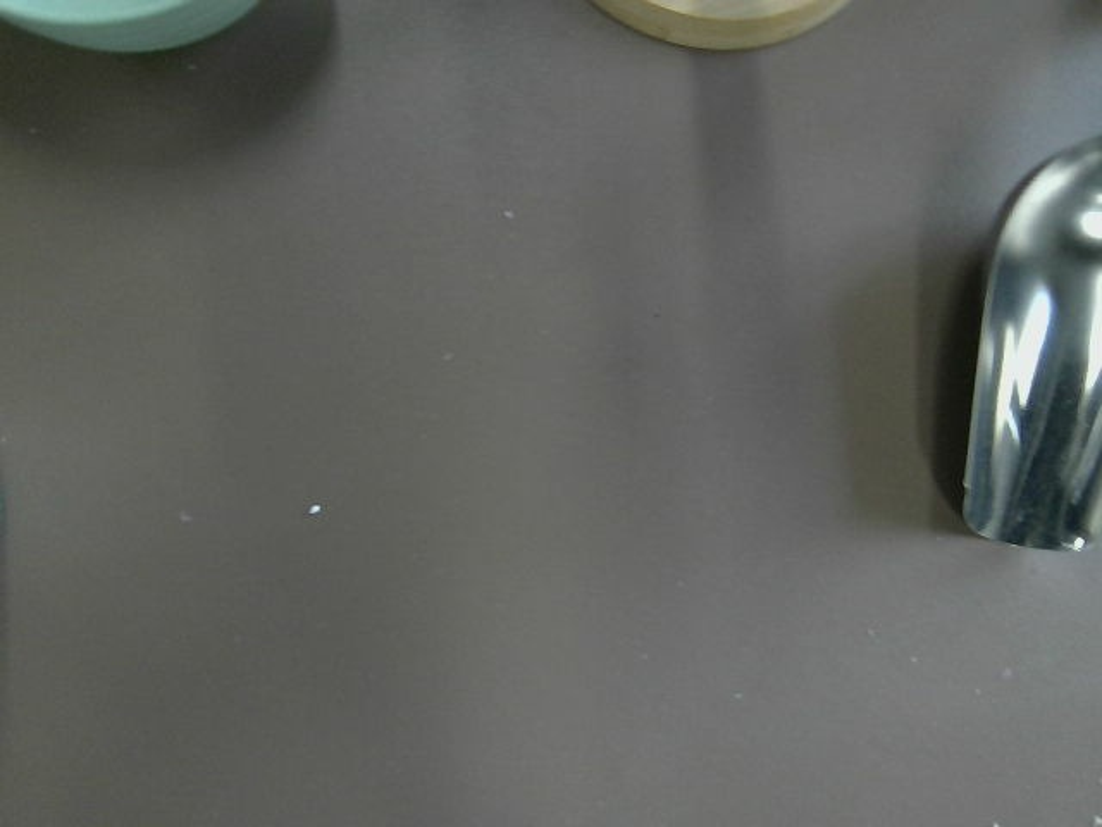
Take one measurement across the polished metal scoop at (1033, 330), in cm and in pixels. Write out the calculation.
Physical size ≈ 13.4 cm
Opposite edges: (1033, 174), (1033, 547)
Size in the image = 547 − 174 = 373 px
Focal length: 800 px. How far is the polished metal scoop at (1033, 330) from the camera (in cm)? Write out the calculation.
Depth = focal length × physical size / size in the image = 800 × 13.4 / 373 = 28.7 cm
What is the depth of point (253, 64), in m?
0.287
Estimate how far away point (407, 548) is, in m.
0.279
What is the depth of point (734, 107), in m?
0.302
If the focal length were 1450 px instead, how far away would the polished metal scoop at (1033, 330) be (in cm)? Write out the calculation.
Depth = focal length × physical size / size in the image = 1450 × 13.4 / 373 = 52.1 cm
